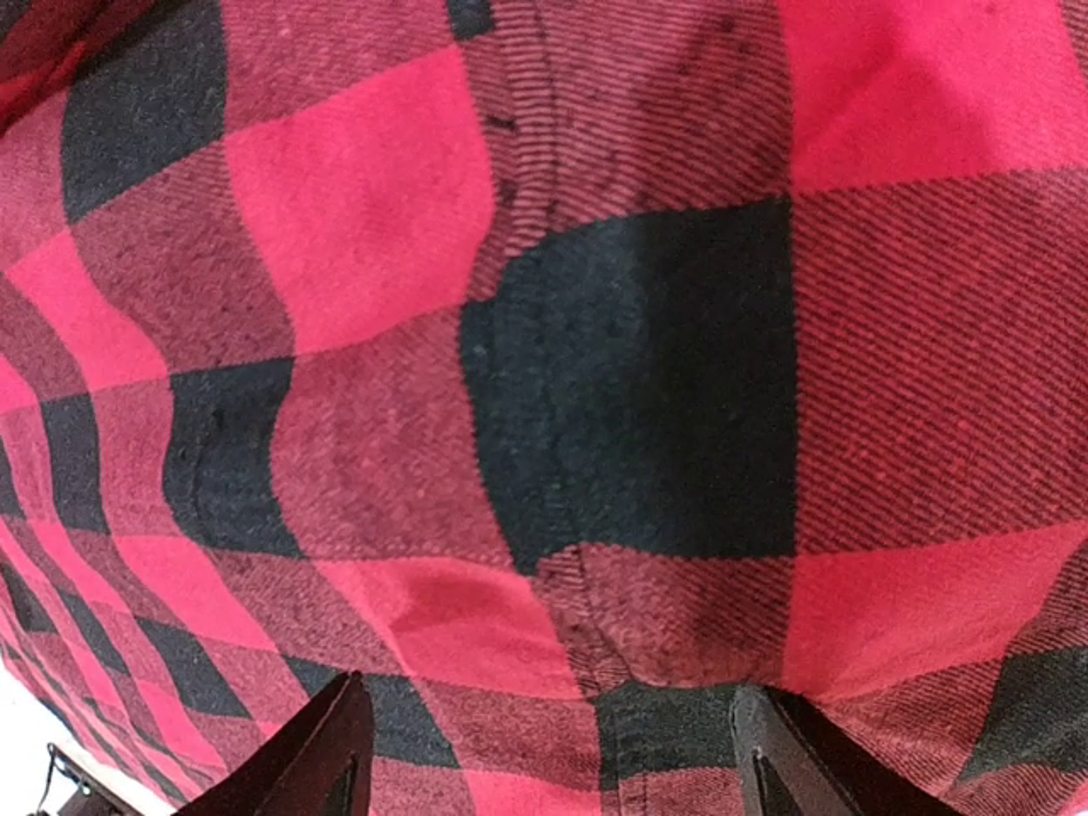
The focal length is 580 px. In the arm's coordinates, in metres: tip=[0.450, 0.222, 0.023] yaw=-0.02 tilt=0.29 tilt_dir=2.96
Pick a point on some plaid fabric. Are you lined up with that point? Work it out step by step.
Plaid fabric: pixel (572, 369)
Where the gripper would land: (564, 675)
Gap right in the image ≈ 0.003 m
Gap up in the image ≈ 0.061 m
Image right, in the arm's axes = (cos(yaw), sin(yaw)) = (cos(-0.02), sin(-0.02)) = (1.000, -0.020)
Image up, in the arm's axes = (-sin(yaw), cos(yaw)) = (0.020, 1.000)
Move = gap right × image right + gap up × image up = 0.003 × (1.000, -0.020) + 0.061 × (0.020, 1.000) = (0.004, 0.061) m
Target = tip + move = (0.450, 0.222) + (0.004, 0.061) = (0.454, 0.283) m
Length of the move = √(0.004² + 0.061²) = 0.061 m
Lined up (within 0.02 m)? 0.061 ≥ 0.02, so no
